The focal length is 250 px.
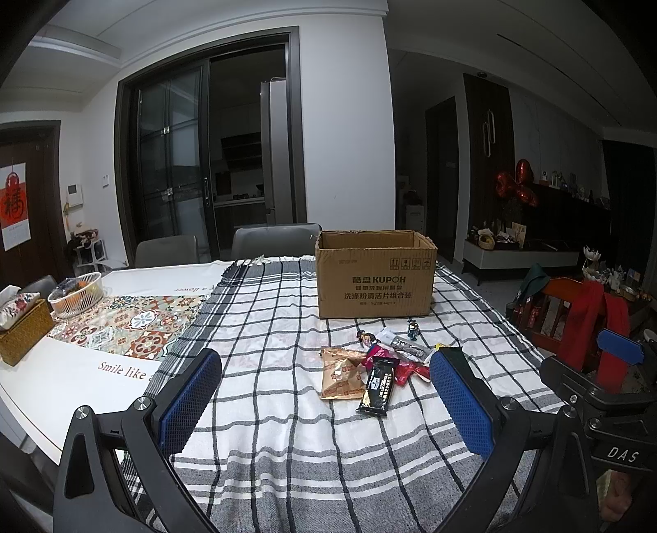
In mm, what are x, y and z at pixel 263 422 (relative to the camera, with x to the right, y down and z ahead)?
(-79, 184, 280)

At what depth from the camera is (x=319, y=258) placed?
0.458m

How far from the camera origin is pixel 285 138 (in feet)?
4.942

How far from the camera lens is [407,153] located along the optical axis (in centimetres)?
354.1

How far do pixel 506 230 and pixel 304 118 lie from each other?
2.358 m

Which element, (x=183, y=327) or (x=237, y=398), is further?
(x=183, y=327)

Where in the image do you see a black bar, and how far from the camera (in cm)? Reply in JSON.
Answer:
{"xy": [379, 386], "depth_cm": 31.3}

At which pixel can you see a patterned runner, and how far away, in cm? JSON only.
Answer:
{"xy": [123, 324], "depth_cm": 49.3}

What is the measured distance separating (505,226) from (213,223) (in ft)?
9.550

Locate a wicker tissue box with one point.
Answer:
[23,328]

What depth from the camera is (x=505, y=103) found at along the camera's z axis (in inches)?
69.61

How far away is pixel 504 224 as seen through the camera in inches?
89.55

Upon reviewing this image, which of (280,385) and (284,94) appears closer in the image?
(280,385)

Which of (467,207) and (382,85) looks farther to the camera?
(467,207)

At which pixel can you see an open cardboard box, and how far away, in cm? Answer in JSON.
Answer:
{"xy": [375, 279], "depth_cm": 46.8}

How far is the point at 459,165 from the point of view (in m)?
2.382

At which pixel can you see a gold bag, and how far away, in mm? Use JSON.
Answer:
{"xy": [342, 374], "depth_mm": 325}

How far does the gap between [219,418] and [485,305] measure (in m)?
0.586

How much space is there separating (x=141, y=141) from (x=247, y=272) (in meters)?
1.752

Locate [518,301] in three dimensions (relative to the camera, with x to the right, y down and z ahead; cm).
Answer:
(57.1, 6.6, 58.5)

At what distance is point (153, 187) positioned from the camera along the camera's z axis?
61.51 inches

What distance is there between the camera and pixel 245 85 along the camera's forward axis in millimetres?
2615

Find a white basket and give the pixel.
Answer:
(76, 295)
